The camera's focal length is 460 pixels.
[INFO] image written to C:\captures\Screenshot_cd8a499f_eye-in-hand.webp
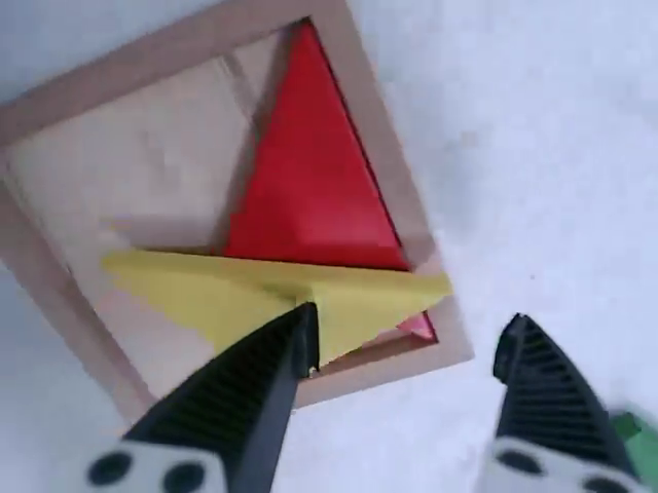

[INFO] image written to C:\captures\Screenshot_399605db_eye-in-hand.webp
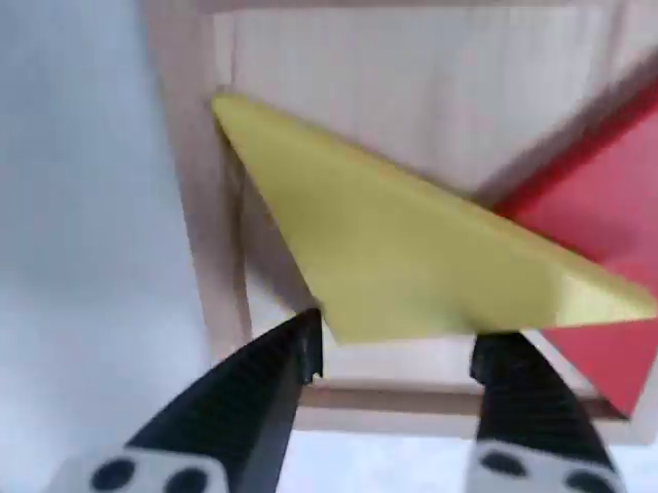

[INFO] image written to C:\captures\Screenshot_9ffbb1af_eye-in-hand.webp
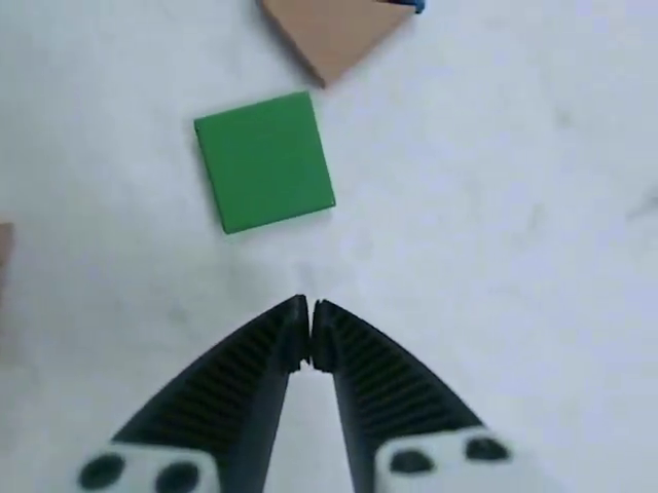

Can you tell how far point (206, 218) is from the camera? 15.1 cm
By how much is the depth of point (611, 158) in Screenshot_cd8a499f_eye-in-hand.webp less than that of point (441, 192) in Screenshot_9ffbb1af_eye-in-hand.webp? 2.1 cm
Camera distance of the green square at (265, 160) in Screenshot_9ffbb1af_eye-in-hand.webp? 13.9 cm
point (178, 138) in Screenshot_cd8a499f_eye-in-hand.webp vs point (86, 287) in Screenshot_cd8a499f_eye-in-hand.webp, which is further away point (86, 287) in Screenshot_cd8a499f_eye-in-hand.webp
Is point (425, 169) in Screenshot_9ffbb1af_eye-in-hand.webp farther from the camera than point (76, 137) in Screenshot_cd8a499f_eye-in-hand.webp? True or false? true
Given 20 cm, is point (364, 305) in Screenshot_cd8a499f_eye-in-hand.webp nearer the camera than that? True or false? true
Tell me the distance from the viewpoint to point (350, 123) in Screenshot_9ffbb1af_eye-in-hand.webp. 15.0 cm
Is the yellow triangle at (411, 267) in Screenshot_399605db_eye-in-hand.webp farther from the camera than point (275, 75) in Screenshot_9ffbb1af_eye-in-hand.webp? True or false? false
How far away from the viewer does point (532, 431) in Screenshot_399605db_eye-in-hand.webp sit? 8.3 cm
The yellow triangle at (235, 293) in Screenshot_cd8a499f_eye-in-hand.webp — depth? 14.7 cm
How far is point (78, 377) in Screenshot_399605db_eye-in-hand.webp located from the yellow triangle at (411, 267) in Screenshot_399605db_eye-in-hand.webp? 12.7 cm
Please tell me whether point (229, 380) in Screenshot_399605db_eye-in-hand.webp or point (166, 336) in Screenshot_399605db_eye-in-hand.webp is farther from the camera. point (166, 336) in Screenshot_399605db_eye-in-hand.webp
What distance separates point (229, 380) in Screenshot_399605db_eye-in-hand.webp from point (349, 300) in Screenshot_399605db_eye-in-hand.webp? 4.6 cm
